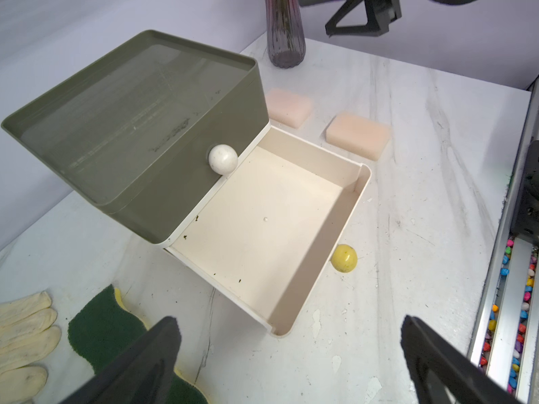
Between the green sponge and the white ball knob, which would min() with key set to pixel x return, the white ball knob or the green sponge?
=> the green sponge
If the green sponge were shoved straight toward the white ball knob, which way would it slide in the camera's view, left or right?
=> right
